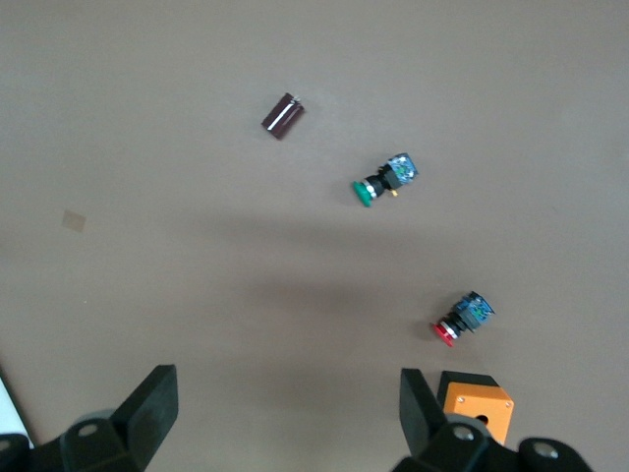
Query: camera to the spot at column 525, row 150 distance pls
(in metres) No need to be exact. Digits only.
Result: 0.50
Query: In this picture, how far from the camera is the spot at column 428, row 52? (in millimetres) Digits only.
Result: 475
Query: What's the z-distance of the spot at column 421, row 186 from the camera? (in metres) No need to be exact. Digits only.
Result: 0.51
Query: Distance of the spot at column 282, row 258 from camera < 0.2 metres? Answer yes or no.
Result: no
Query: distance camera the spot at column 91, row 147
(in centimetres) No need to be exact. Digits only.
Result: 50
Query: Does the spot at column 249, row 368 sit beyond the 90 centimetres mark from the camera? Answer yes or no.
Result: no
